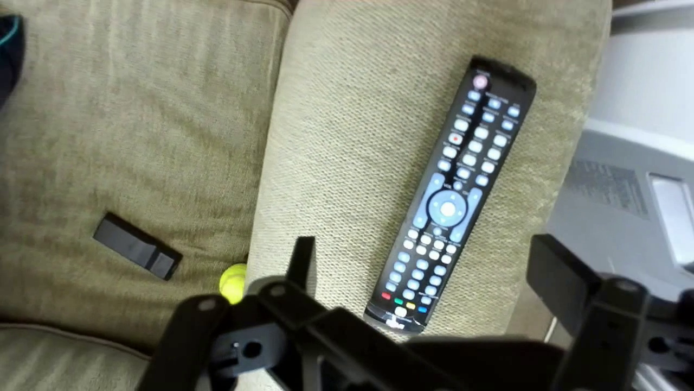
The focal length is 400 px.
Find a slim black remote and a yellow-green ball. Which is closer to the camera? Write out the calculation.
Slim black remote: at (452, 196), depth ≈ 28.0 cm
Yellow-green ball: at (230, 281), depth ≈ 60.9 cm
Comparison: 28.0 < 60.9
Closer to the camera: slim black remote
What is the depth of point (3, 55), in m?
0.534
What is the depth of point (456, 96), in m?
0.268
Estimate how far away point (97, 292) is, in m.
0.624
